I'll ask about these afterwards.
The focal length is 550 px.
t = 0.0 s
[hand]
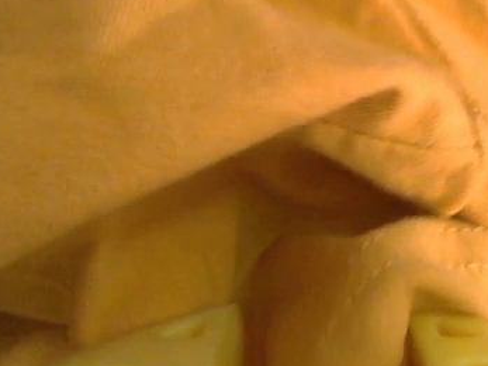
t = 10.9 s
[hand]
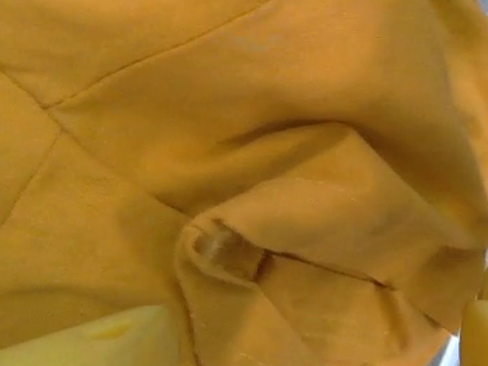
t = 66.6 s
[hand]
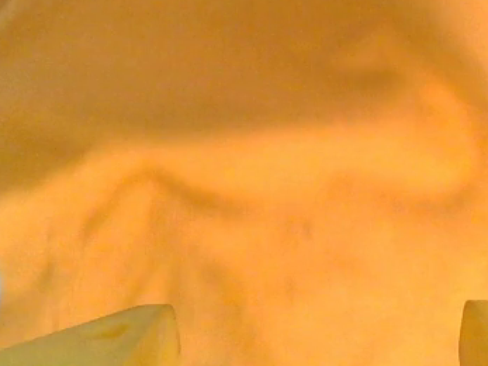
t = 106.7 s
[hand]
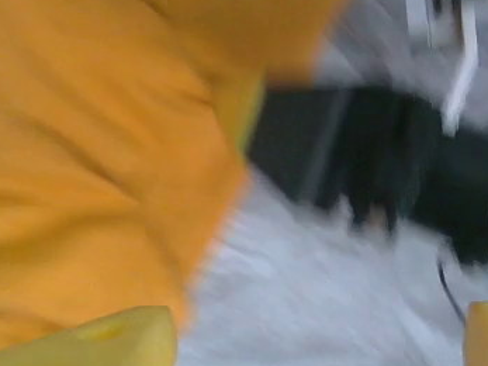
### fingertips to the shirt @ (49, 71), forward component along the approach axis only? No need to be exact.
190 millimetres

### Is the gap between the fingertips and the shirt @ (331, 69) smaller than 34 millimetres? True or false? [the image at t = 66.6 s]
false

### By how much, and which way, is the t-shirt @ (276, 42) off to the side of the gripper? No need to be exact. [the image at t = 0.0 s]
left 6 millimetres

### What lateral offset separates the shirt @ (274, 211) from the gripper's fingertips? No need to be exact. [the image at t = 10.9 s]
left 10 millimetres

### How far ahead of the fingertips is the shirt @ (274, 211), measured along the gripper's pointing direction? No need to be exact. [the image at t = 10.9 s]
41 millimetres

